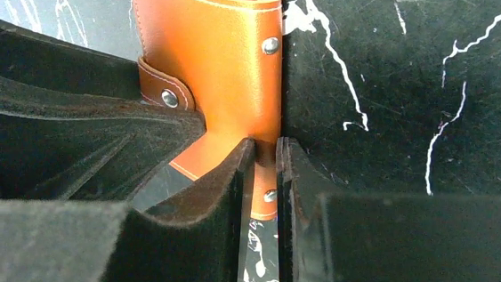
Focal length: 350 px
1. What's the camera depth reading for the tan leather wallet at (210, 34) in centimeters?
13.2cm
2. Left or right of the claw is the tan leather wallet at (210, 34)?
left
